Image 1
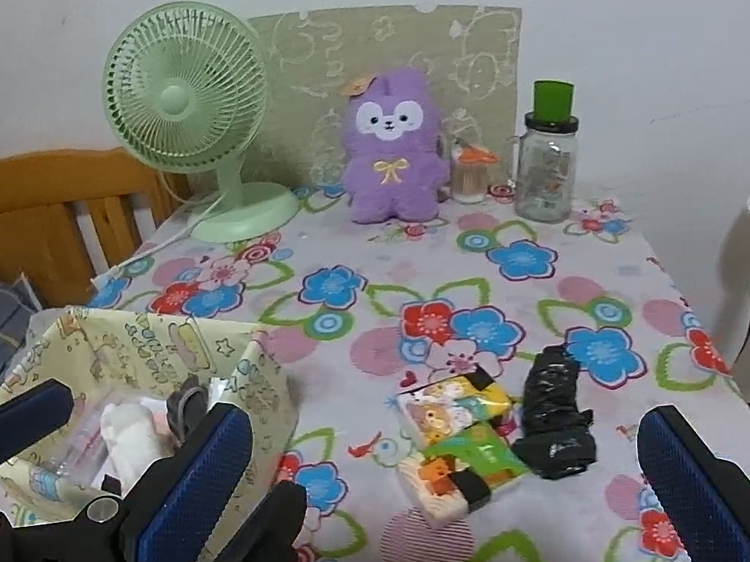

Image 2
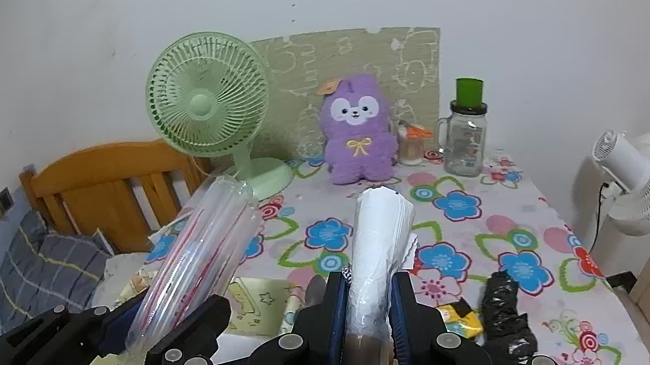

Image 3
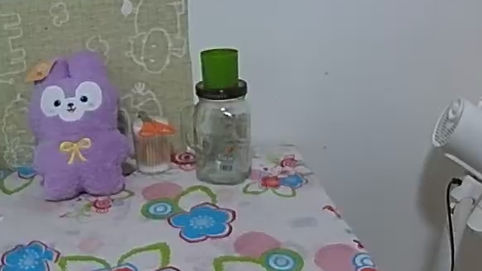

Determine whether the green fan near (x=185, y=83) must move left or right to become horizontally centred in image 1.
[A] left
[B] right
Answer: B
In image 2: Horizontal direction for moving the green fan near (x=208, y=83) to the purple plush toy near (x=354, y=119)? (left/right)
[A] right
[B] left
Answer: A
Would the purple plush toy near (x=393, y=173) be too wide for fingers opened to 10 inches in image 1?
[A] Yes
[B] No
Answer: B
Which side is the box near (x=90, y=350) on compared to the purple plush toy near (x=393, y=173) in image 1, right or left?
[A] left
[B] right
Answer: A
